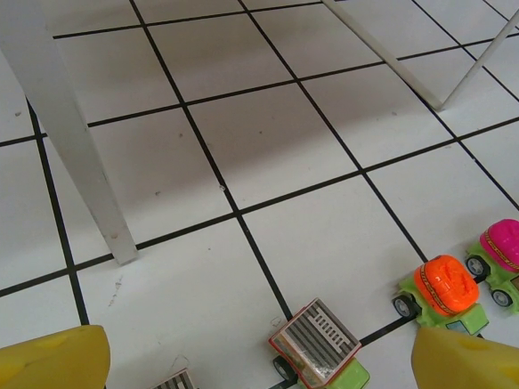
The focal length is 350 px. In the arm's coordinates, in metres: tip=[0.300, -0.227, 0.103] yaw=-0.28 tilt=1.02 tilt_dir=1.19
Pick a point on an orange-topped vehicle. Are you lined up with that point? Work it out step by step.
Orange-topped vehicle: pixel (440, 294)
Spot straight below the gripper: (227, 384)
Error right in the image ~ 0.105 m
Error up in the image ~ 0.041 m
Image right, in the arm's axes = (cos(yaw), sin(yaw)) = (cos(-0.28), sin(-0.28)) = (0.961, -0.276)
Image up, in the arm's axes = (-sin(yaw), cos(yaw)) = (0.276, 0.961)
Move = error right * image right + error up * image up = 0.105 * (0.961, -0.276) + 0.041 * (0.276, 0.961) = (0.112, 0.010) m
Target = tip + move = (0.300, -0.227) + (0.112, 0.010) = (0.412, -0.217) m
Distance to move = sqrt(0.112**2 + 0.010**2) = 0.112 m
Lined up (within 0.02 m)? 0.112 >= 0.02, so no
